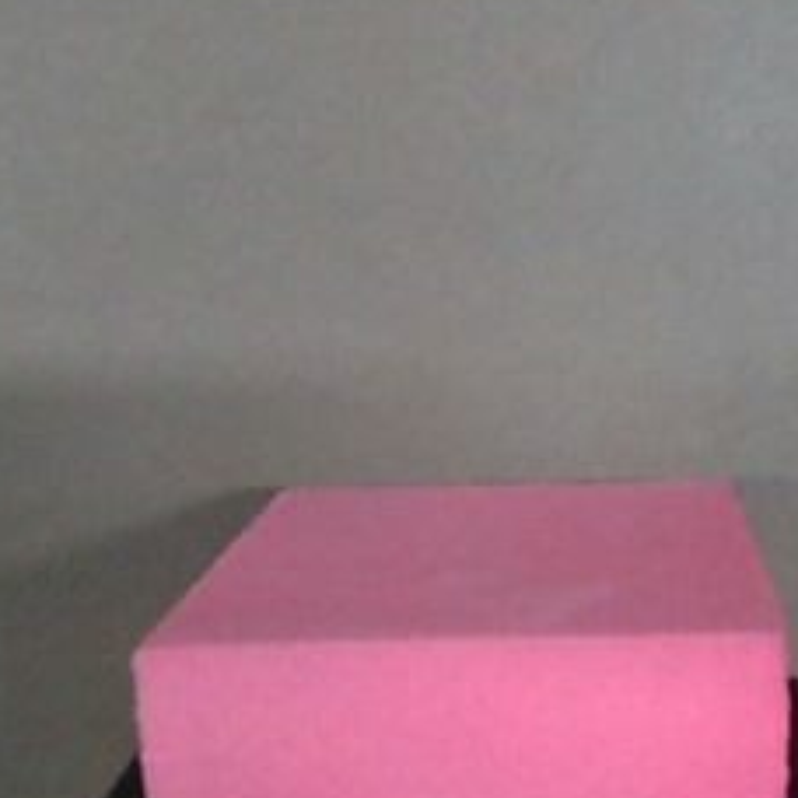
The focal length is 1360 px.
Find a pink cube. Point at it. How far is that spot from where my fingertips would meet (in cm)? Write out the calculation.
Where the fingertips would meet: at (496, 733), depth ≈ 16.4 cm
Pink cube: at (463, 726), depth ≈ 11.6 cm
Ahead = object depth − fingertip depth = 11.6 − 16.4 = -4.8 cm
Right of the fingertips ≈ 0.0 cm
Down from the fingertips ≈ -1.8 cm
Straight-line distance = √(ahead² + right² + down²) = √((-4.8)² + 0.0² + (-1.8)²) = 5.1 cm
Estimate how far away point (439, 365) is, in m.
0.20
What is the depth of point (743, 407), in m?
0.20
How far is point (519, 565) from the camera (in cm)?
13.9
